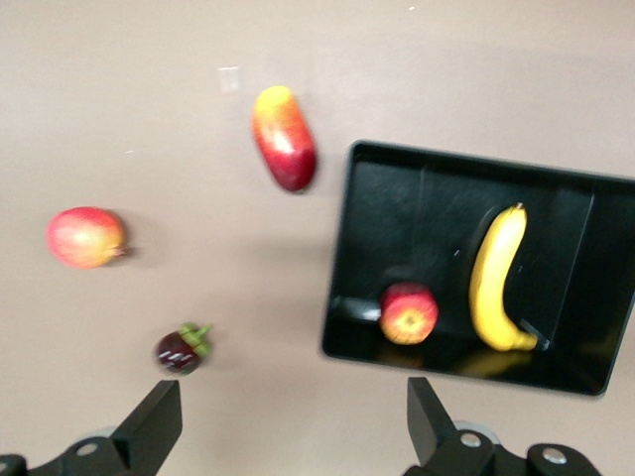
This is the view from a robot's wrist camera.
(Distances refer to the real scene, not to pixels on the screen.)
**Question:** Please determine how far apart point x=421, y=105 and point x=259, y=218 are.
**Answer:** 9.7 inches.

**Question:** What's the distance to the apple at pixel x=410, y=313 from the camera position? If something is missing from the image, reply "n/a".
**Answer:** 18.0 inches.

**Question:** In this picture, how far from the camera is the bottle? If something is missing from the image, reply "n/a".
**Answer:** n/a

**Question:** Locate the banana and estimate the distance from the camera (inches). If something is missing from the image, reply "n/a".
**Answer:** x=496, y=278, 18.6 inches

